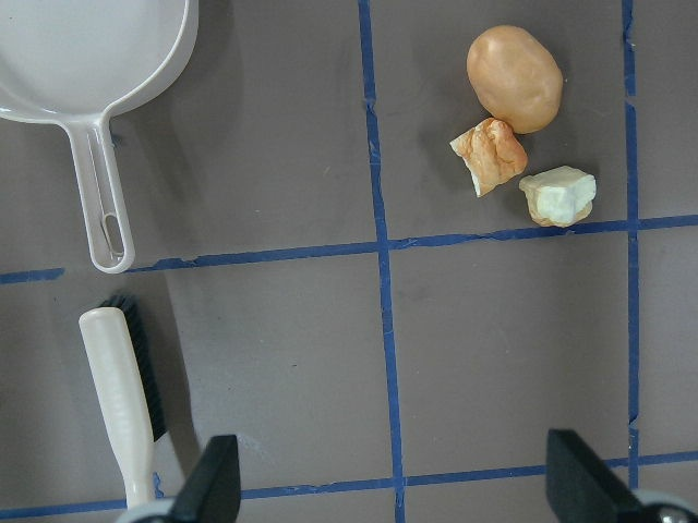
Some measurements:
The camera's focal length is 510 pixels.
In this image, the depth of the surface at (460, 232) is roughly 48 cm.
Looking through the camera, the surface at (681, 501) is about 52 cm away.
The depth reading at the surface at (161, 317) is 49 cm.
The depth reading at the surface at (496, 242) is 48 cm.
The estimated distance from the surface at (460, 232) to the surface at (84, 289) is 36 cm.
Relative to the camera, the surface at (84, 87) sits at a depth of 45 cm.
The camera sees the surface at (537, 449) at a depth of 52 cm.
